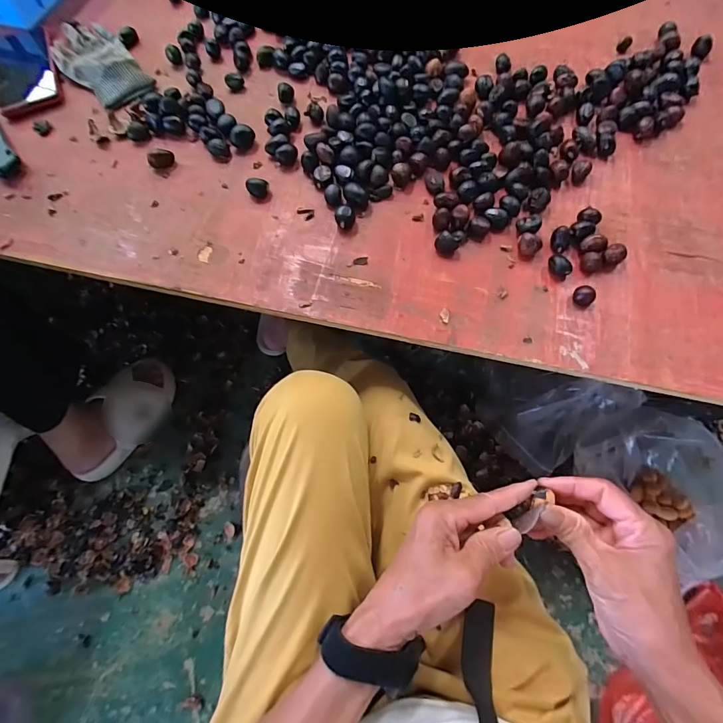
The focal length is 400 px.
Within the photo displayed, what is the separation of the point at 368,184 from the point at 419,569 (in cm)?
38.0

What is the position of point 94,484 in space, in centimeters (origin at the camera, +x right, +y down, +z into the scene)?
(-49.5, 22.9, 74.8)

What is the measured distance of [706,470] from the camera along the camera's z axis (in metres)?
0.591

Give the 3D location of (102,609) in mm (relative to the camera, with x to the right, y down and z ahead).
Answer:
(-433, 414, 674)

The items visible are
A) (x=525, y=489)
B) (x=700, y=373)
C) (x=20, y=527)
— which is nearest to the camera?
(x=525, y=489)

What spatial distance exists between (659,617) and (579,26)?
27.52 inches

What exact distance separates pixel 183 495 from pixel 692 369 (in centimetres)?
76.0

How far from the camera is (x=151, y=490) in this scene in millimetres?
743

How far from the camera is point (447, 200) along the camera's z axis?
0.429 m

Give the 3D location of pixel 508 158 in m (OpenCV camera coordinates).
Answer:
(0.164, -0.226, 0.449)

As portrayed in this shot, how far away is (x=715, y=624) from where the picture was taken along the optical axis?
1.994 ft

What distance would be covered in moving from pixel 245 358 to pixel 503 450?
536 mm

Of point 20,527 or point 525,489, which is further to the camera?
point 20,527

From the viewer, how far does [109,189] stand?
0.477 meters

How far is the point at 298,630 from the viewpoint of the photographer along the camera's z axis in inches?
12.01

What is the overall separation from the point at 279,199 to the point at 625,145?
40.8 cm

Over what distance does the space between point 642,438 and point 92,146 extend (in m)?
0.849

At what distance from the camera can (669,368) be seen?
0.363 metres

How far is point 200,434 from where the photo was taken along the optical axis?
77.8 centimetres

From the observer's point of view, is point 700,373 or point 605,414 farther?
point 605,414

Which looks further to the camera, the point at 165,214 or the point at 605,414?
the point at 605,414

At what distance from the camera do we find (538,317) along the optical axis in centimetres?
38.8

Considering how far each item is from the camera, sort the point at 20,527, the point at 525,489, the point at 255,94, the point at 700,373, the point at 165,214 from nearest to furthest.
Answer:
1. the point at 525,489
2. the point at 700,373
3. the point at 165,214
4. the point at 255,94
5. the point at 20,527
